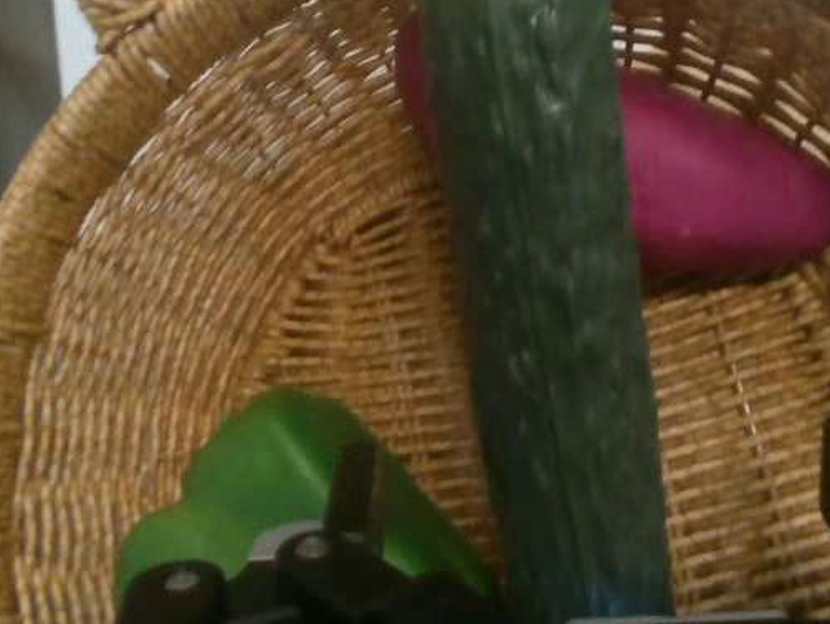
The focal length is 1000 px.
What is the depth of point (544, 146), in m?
0.181
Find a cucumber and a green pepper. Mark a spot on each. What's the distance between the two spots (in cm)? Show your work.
Cucumber: at (544, 227), depth ≈ 18.5 cm
Green pepper: at (271, 467), depth ≈ 21.8 cm
Difference in the image plane ≈ 7.4 cm
Depth difference = 21.8 - 18.5 = 3.3 cm
Distance = √(difference in the image plane² + depth difference²) = √(7.4² + 3.3²) = 8.1 cm
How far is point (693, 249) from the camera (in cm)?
23.2
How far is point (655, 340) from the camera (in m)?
0.254
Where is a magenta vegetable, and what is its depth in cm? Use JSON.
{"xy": [726, 186], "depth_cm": 22.6}
